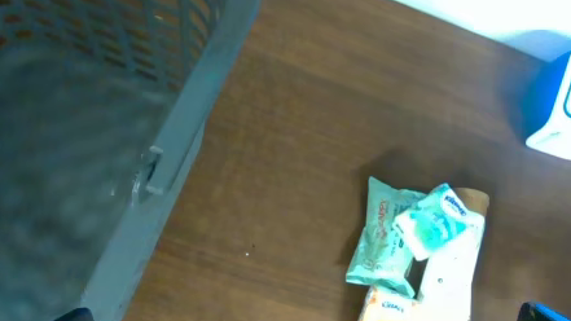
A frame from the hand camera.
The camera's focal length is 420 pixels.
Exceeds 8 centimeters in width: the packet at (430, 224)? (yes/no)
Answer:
no
